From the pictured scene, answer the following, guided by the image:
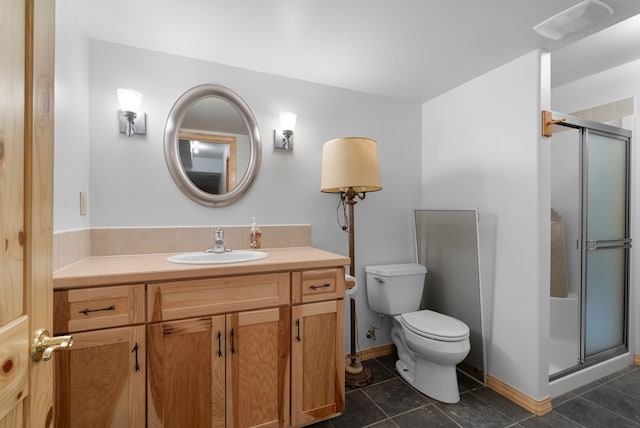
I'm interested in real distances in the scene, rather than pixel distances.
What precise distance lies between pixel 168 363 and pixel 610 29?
3155 mm

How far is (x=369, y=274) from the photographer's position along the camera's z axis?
7.88 ft

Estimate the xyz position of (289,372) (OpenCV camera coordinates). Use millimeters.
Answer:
(-162, 841, 1562)

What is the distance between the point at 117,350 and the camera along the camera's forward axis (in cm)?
125

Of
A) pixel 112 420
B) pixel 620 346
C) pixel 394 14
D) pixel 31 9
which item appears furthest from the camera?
pixel 620 346

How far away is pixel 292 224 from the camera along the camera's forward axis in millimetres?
2217

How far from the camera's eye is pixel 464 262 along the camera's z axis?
2209 millimetres

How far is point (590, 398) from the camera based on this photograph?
1925mm

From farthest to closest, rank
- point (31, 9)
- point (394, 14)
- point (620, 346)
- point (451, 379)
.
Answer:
point (620, 346) > point (451, 379) > point (394, 14) > point (31, 9)

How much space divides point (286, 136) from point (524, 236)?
174 centimetres

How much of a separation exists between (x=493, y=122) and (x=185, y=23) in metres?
2.07

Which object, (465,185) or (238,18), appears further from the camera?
(465,185)

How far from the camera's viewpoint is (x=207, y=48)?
1839mm

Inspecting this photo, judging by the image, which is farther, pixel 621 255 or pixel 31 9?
pixel 621 255

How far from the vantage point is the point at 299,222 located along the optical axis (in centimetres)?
225

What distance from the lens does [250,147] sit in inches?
82.1

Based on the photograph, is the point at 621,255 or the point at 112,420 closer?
the point at 112,420

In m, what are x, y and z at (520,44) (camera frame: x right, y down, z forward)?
(1.22, -1.03, 1.79)

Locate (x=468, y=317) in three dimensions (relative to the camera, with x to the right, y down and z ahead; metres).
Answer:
(1.11, 0.77, 2.19)

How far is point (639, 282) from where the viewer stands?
2279mm

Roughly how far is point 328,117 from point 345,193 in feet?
2.16

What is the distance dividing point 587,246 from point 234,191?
260 centimetres

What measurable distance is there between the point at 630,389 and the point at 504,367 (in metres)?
0.88
